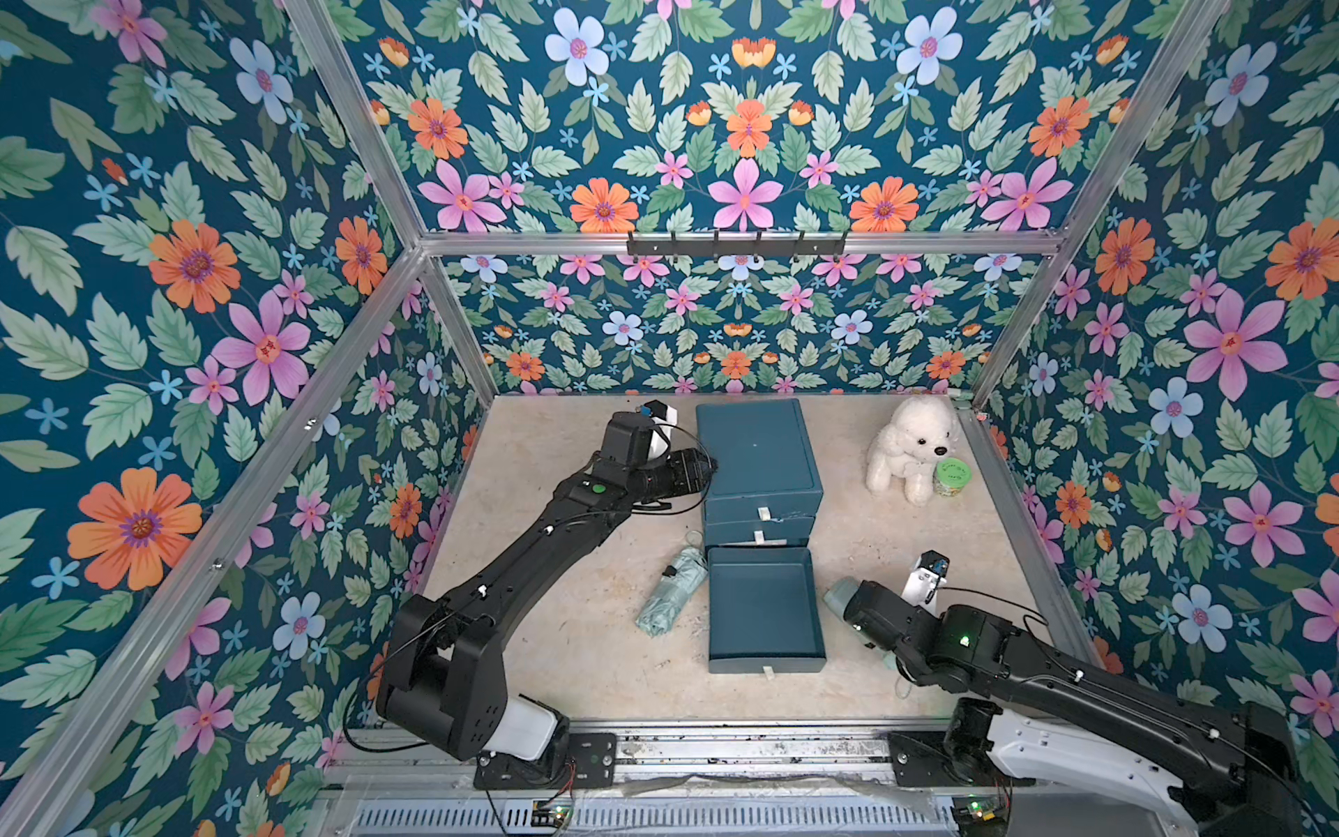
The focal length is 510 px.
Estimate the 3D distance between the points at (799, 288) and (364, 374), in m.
0.807
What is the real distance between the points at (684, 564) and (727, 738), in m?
0.274
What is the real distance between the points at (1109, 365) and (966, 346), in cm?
31.5
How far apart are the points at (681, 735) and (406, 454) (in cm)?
70.1
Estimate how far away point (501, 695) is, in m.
0.466
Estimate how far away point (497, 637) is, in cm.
42.8
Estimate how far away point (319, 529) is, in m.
0.747
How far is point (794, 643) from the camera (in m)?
0.864
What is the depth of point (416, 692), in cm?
44.2
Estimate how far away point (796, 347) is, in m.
1.165
